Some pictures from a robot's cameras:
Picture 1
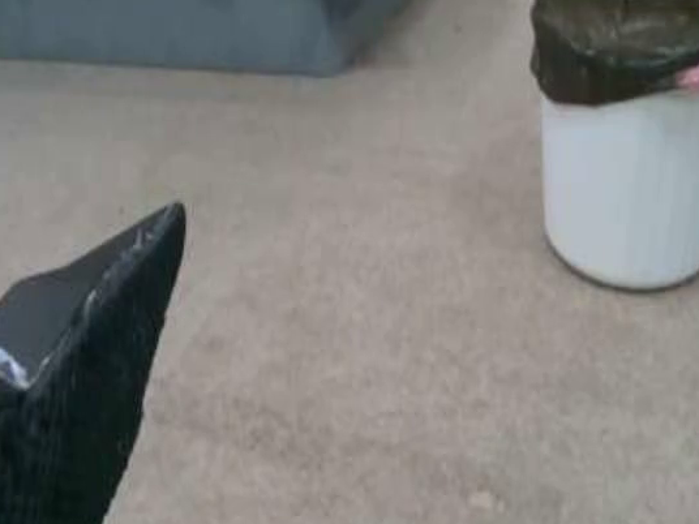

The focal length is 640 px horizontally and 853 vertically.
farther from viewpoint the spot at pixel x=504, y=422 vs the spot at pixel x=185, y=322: the spot at pixel x=185, y=322
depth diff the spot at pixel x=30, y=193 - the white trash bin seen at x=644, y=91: 17 inches
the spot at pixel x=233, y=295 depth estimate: 30 inches
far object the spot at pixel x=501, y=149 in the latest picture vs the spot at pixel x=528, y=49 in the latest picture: the spot at pixel x=528, y=49 in the latest picture
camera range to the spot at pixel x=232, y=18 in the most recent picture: 49 inches
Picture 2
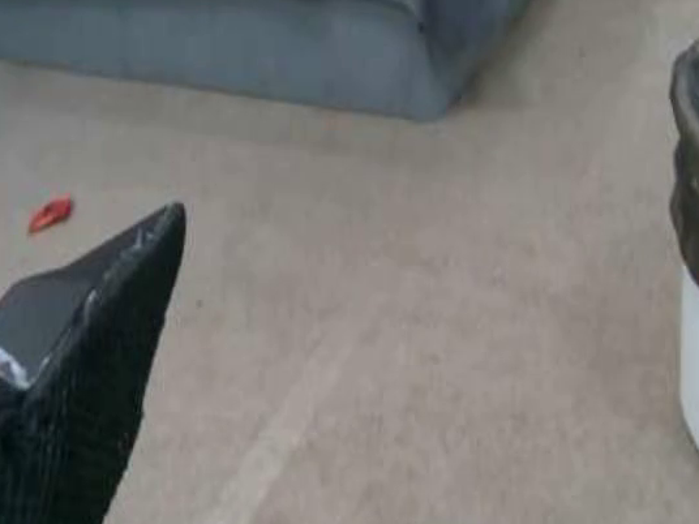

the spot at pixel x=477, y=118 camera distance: 42 inches
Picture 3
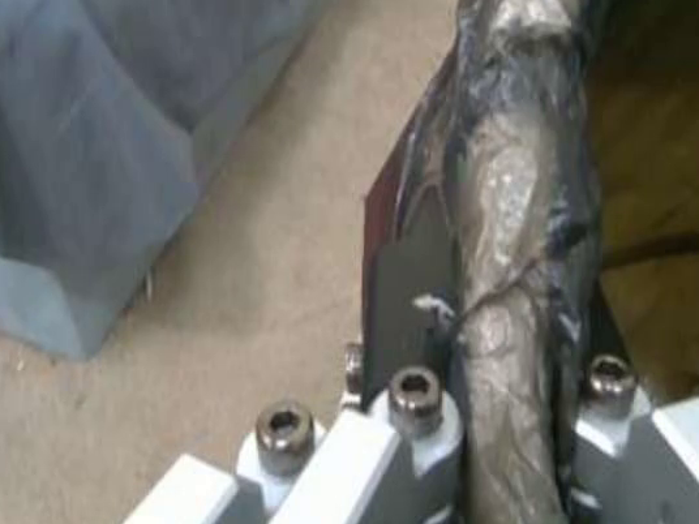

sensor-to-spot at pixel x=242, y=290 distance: 25 inches
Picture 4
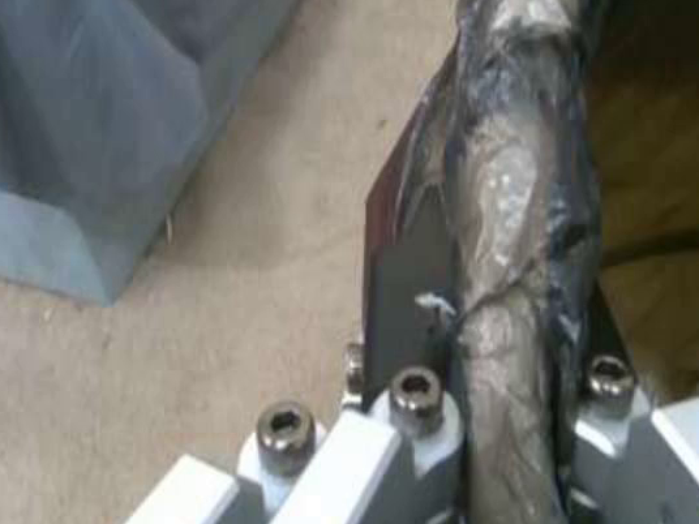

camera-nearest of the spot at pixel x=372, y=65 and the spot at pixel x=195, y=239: the spot at pixel x=195, y=239
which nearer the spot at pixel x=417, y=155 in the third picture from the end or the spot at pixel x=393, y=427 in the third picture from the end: the spot at pixel x=393, y=427 in the third picture from the end
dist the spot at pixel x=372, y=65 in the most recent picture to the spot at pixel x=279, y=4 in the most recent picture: 5 inches
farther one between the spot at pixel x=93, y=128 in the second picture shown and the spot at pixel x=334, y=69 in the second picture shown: the spot at pixel x=93, y=128 in the second picture shown
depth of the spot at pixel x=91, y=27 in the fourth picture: 16 inches
